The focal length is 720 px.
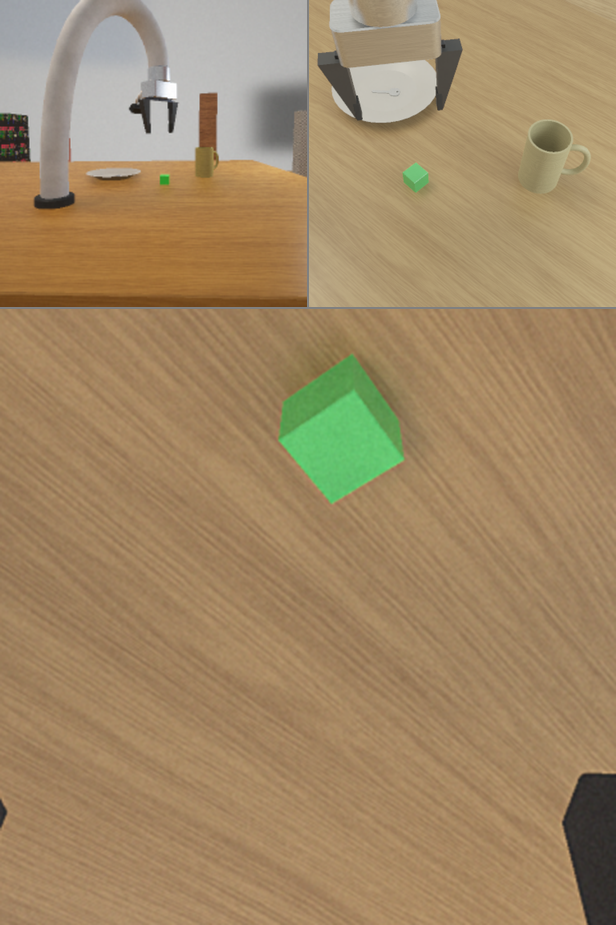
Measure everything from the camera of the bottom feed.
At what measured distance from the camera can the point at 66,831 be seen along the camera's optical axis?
0.429 meters

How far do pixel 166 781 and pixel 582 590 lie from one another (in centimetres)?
23.7

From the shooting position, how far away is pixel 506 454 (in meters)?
0.258

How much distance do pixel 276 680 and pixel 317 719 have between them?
0.110 feet

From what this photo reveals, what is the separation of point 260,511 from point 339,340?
2.82 inches

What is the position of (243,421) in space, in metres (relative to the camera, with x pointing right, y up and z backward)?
(-0.023, 0.068, -0.253)

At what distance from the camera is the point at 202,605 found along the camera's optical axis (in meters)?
0.310

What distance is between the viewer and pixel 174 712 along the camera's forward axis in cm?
35.6

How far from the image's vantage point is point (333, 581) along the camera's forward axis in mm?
299

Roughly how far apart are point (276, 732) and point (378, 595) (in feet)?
0.335

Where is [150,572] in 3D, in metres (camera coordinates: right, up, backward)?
(-0.065, 0.018, -0.299)

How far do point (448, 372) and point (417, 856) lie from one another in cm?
30.4

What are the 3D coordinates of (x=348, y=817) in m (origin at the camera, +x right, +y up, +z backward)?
(0.024, -0.116, -0.413)

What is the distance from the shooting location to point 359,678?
33.7cm

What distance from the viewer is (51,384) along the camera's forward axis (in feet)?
0.810

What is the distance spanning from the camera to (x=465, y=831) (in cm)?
42.0

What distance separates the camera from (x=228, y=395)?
24.7 cm
